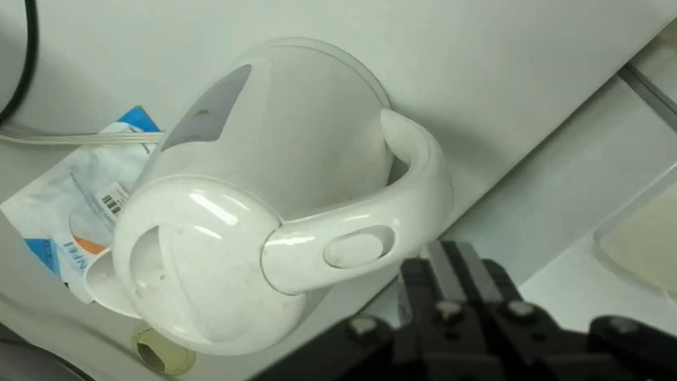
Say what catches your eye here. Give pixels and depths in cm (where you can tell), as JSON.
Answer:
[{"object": "white cord", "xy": [76, 140]}, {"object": "white-and-blue packet", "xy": [69, 206], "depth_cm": 59.6}]

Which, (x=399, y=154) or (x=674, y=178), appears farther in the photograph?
(x=399, y=154)

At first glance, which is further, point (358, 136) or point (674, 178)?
point (358, 136)

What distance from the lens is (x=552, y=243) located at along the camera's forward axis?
0.371m

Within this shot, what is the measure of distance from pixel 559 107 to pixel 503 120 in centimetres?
4.2

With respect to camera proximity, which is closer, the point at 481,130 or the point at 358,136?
the point at 358,136

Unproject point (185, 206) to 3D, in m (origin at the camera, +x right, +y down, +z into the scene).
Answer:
(-0.075, 0.008, 0.296)

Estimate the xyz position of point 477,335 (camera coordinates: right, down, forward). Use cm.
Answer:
(2.8, 2.9, 12.0)

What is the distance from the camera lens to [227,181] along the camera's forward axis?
0.972 ft

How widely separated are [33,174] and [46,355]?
0.727 ft

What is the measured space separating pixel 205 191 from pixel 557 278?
0.700 feet

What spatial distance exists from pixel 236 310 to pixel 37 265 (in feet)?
1.405

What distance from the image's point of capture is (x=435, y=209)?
297 millimetres

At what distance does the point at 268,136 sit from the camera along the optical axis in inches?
13.19

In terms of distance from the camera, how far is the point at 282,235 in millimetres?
290

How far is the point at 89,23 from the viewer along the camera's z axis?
0.518 m

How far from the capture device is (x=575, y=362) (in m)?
0.104

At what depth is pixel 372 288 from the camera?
1.831 ft
